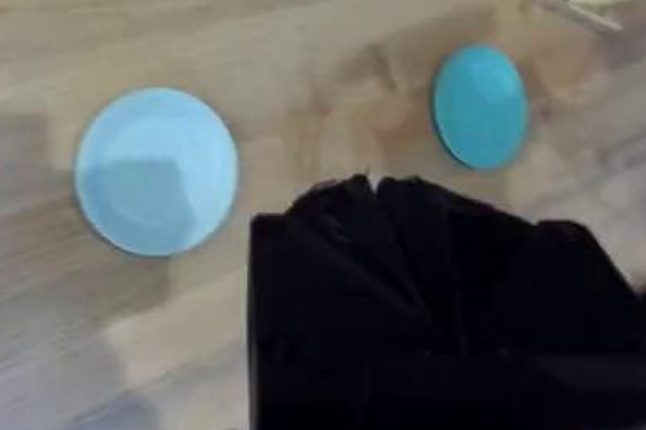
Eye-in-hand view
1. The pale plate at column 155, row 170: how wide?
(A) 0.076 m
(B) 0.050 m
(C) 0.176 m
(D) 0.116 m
(D) 0.116 m
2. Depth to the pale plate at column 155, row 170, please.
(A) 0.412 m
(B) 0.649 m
(A) 0.412 m
